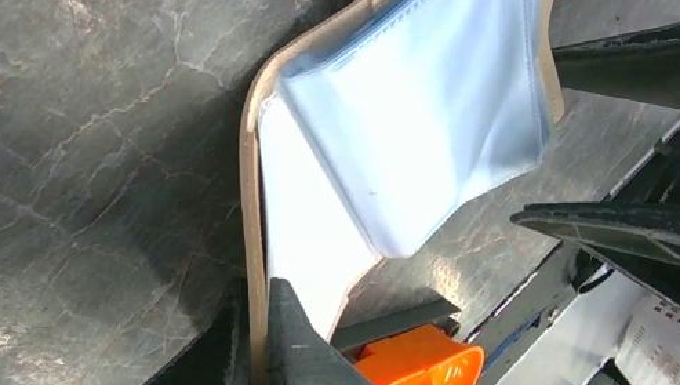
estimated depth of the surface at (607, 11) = 25.1 centimeters
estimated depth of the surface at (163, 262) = 13.8 centimeters
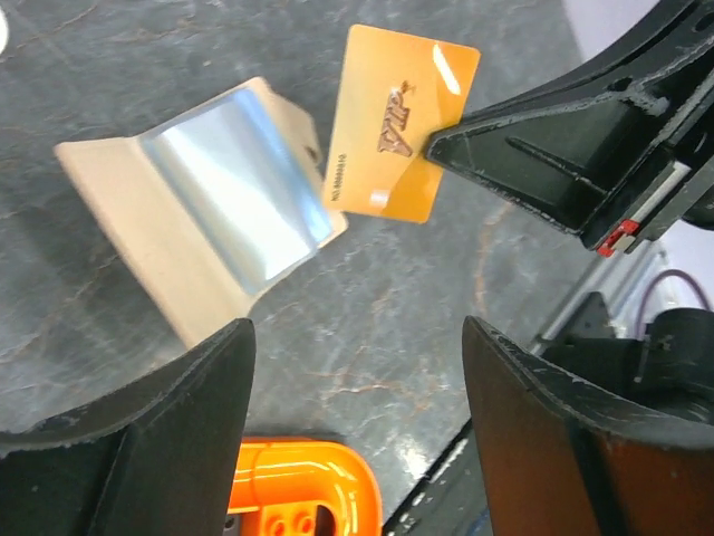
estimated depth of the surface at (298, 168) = 28.5 centimeters
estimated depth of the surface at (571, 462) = 7.1 centimeters
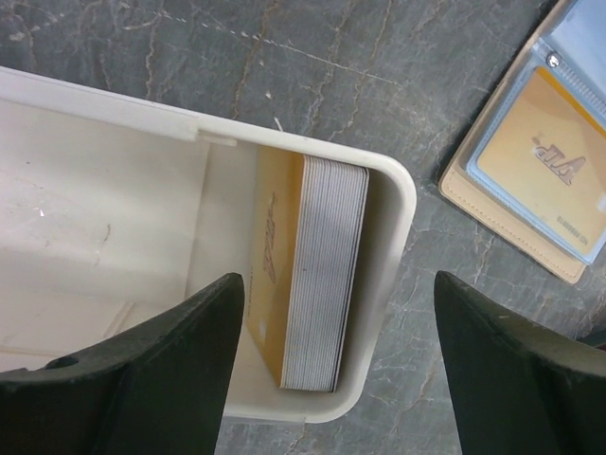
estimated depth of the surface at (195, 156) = 17.4 centimeters
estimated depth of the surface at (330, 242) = 13.5 centimeters
